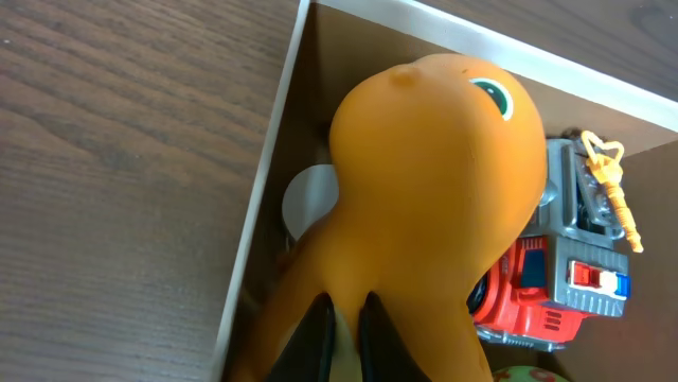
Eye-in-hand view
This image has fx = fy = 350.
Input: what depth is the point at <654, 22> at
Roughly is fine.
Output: 34 cm
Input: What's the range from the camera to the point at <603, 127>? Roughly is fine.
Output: 15 cm
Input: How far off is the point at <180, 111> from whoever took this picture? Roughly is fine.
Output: 19 cm
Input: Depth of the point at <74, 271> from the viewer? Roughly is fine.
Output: 16 cm
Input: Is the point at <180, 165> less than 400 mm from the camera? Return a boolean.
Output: true
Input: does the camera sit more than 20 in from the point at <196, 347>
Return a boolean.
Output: false
